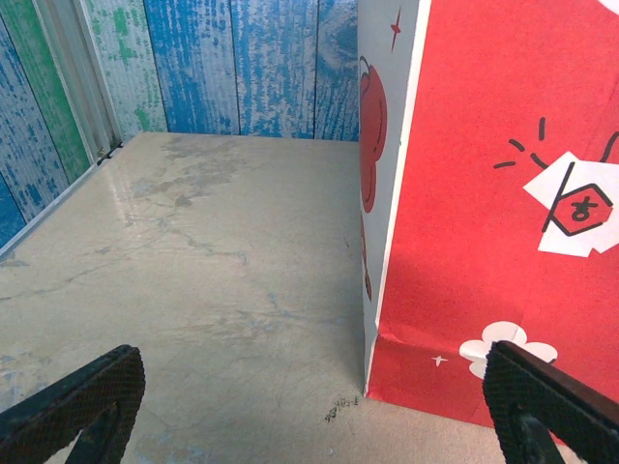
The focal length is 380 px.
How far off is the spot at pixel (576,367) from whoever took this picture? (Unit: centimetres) 15.0cm
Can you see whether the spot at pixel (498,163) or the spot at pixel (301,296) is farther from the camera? The spot at pixel (301,296)
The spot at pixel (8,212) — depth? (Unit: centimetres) 36.4cm
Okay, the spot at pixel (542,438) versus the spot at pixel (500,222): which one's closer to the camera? The spot at pixel (542,438)
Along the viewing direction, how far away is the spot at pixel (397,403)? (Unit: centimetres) 19.8cm
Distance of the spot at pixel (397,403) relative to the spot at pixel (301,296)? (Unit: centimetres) 9.3cm
